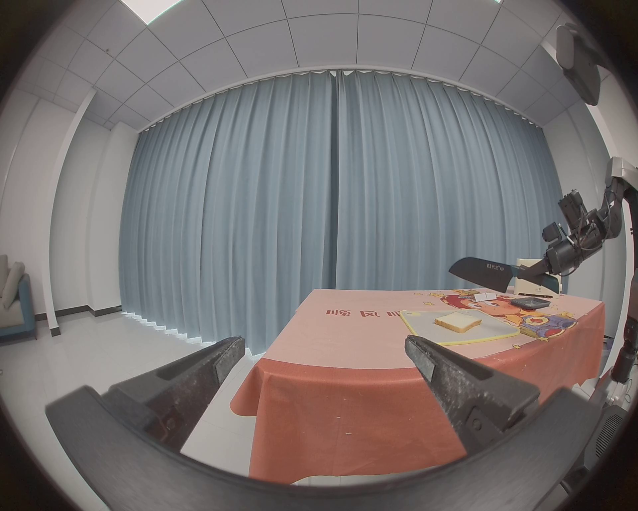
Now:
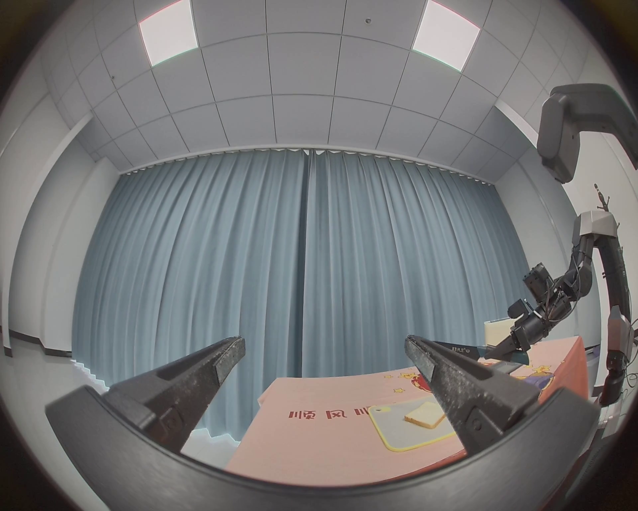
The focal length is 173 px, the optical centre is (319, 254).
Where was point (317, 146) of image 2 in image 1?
[344, 67]
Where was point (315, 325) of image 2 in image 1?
[348, 247]
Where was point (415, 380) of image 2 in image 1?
[444, 299]
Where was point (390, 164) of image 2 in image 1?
[428, 86]
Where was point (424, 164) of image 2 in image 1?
[467, 90]
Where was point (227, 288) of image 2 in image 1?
[262, 215]
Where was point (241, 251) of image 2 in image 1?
[274, 179]
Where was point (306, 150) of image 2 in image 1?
[333, 71]
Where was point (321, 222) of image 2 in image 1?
[354, 145]
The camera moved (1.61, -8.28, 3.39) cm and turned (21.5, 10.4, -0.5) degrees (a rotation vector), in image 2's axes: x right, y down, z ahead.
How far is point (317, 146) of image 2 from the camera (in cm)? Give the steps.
Match in image 1: (344, 67)
Lens distortion: too large to triangulate
Depth ≈ 186.6 cm
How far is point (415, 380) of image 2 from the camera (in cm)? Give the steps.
Match in image 1: (444, 299)
Lens distortion: too large to triangulate
Depth ≈ 49.5 cm
